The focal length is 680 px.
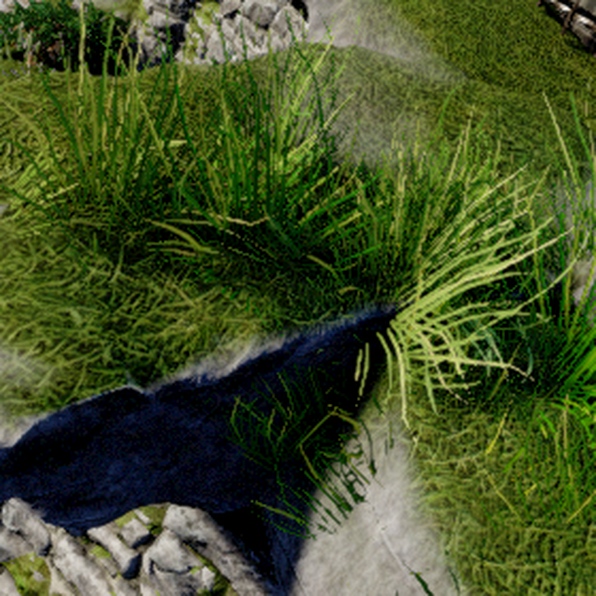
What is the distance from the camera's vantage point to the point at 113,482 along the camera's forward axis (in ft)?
9.03

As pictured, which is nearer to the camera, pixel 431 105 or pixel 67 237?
pixel 67 237

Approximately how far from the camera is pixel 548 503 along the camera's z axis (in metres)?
2.66

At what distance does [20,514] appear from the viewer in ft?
16.5

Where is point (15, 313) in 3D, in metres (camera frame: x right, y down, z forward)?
(-0.92, 0.02, 2.58)

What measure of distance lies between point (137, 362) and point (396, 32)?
3.77m

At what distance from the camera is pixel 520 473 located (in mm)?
2678

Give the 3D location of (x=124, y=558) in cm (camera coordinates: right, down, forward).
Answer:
(-90, 138, 442)

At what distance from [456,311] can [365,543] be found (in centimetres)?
92

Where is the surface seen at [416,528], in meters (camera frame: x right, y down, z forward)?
(0.45, 0.81, 2.64)

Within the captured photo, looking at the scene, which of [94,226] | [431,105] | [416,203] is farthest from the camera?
[431,105]

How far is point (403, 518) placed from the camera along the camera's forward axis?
8.84 ft

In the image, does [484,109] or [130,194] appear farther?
[484,109]

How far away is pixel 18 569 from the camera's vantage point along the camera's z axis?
17.1ft

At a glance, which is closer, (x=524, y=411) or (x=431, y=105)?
(x=524, y=411)

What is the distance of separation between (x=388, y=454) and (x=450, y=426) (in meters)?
0.27

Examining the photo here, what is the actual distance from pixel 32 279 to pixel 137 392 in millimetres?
567

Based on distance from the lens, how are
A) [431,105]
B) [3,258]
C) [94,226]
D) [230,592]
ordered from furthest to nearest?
[431,105] → [230,592] → [94,226] → [3,258]

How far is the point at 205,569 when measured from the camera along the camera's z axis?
4050 mm

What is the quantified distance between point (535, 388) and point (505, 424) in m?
0.20

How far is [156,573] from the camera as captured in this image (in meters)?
4.31

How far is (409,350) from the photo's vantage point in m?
3.10

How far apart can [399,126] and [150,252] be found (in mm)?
1927
